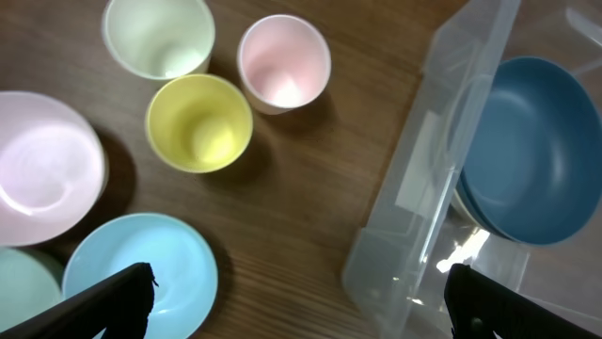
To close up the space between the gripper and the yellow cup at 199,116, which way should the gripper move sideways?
left
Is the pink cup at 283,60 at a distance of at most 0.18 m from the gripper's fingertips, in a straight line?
no
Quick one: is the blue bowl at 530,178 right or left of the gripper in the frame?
right
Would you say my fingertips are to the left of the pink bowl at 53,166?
no
